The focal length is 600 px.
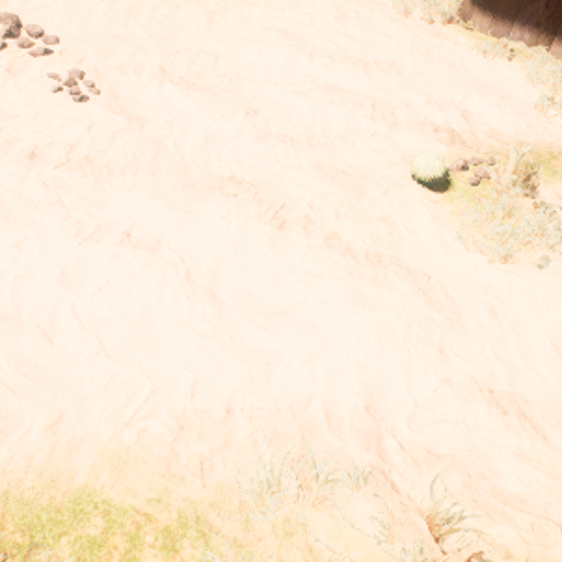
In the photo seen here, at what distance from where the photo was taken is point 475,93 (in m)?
6.62

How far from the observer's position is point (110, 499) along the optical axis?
2688 millimetres

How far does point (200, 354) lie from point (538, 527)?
6.36 ft

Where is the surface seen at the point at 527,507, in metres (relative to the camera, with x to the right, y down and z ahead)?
(1.23, 1.13, 2.99)

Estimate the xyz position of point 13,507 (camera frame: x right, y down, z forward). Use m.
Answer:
(-1.16, 0.98, 2.59)

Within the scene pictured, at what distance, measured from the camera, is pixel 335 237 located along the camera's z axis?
14.2 ft

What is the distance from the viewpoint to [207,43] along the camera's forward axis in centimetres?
662

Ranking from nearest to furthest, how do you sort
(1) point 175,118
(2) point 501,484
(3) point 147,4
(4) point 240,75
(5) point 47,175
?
(2) point 501,484
(5) point 47,175
(1) point 175,118
(4) point 240,75
(3) point 147,4

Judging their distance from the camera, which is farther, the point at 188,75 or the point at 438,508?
the point at 188,75

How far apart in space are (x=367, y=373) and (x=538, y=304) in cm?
150

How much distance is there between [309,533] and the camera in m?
2.60

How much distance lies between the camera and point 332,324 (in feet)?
12.1

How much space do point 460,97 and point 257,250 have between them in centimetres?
366

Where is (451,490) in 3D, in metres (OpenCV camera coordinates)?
(0.85, 1.05, 3.00)

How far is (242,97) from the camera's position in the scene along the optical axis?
5.75m

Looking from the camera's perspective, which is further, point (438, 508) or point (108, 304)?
point (108, 304)

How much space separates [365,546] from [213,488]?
2.43 feet

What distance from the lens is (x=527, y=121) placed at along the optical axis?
6.33 metres

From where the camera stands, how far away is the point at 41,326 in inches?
132

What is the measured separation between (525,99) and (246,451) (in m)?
5.64

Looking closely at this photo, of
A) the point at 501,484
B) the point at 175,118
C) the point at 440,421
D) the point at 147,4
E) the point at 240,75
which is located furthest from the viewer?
the point at 147,4

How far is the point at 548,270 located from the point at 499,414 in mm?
1544

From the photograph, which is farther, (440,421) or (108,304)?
(108,304)
